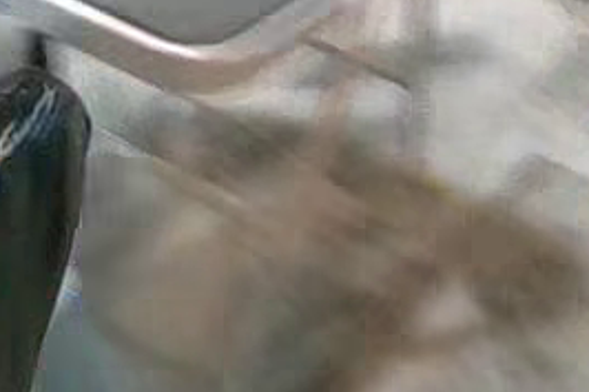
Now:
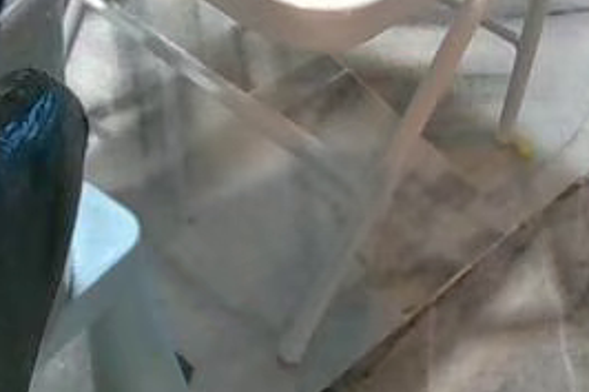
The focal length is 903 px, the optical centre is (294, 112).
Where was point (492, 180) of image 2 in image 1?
[405, 216]
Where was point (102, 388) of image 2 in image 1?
out of view
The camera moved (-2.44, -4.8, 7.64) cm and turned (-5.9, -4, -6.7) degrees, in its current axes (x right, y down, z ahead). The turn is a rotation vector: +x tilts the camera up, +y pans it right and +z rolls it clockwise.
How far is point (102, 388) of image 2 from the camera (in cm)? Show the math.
Same point in image 1: out of view, so can't triangulate
Estimated depth ≈ 77.5 cm
